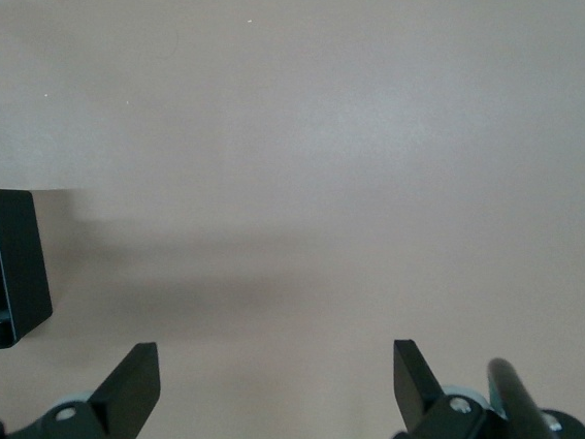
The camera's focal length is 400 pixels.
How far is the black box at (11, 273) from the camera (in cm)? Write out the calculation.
Actual size ≈ 24.0 cm
Endpoints: (11, 190), (11, 345)
Size in the image = 345 - 190 = 155 px
Depth = focal length × actual size / size in the image = 400 × 24.0 / 155 = 61.9 cm
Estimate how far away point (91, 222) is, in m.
0.681
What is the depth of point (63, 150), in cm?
67.2
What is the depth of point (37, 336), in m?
0.702
